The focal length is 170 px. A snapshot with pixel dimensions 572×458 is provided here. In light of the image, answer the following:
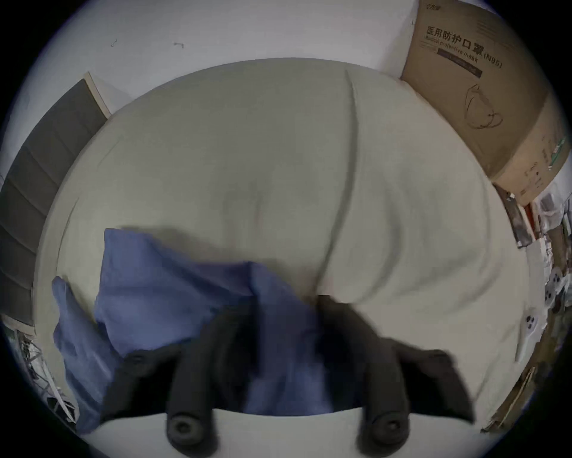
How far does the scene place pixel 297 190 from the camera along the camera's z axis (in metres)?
0.144

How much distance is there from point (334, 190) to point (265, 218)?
0.065 m

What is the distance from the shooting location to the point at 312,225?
0.429 feet

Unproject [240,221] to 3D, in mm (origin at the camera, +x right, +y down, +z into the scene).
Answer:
(-37, -7, 133)

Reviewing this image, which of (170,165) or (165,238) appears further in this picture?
(170,165)

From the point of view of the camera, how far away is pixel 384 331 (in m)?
0.096

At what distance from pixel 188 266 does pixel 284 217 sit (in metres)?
0.084

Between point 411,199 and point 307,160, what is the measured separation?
0.379 feet

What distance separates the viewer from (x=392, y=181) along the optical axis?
150mm

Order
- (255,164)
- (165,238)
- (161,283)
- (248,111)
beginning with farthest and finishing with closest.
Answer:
(248,111), (255,164), (165,238), (161,283)

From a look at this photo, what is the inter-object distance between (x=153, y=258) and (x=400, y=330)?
205 millimetres

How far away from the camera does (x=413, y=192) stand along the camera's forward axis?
5.72 inches

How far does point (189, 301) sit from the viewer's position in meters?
0.105

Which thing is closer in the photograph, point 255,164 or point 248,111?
point 255,164

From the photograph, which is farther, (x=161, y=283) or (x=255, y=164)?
(x=255, y=164)

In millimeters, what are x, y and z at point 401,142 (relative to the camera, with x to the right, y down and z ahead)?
(163, -123, 181)

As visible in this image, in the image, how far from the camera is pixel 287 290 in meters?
0.108

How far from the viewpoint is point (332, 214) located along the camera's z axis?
134 mm

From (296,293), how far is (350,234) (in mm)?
61

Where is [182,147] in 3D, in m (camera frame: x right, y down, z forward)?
(-0.135, -0.107, 0.178)

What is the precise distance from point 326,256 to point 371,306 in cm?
5.1

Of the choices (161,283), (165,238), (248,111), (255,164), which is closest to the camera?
(161,283)

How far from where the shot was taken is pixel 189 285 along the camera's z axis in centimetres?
10.9
